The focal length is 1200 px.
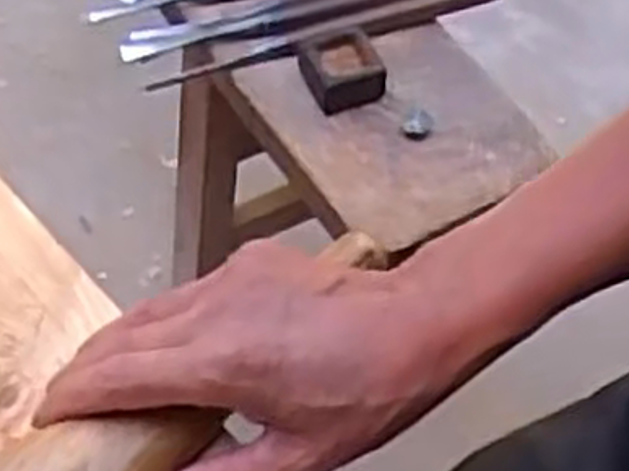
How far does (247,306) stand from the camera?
1.571 ft

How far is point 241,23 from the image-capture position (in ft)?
2.69

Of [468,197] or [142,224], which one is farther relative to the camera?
[142,224]

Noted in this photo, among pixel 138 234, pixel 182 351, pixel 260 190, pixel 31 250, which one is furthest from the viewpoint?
pixel 138 234

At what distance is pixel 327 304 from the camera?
48.8 cm

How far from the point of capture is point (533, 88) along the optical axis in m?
1.46

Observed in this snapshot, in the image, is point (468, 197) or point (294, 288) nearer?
point (294, 288)

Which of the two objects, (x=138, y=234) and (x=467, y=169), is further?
(x=138, y=234)

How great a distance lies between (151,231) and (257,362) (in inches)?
34.04

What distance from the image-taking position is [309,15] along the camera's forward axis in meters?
0.82

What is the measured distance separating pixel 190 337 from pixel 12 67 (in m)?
1.06

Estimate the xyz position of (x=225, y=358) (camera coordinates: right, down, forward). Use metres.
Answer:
(-0.034, 0.047, 0.468)

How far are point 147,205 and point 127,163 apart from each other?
64 mm

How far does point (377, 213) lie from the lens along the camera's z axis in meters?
0.74

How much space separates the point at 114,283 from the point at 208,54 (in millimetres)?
517

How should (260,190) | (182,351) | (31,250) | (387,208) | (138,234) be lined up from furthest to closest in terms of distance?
(138,234), (260,190), (387,208), (31,250), (182,351)

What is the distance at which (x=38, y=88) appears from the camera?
145.1cm

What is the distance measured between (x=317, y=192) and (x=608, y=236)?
29.4cm

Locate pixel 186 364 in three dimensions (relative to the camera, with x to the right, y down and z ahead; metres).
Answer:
(-0.049, 0.050, 0.475)

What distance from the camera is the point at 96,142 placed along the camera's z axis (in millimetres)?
1396

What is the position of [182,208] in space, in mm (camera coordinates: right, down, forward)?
(-109, -23, 1008)

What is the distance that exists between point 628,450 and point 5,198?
326 mm

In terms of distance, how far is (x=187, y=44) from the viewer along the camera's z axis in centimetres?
80.8
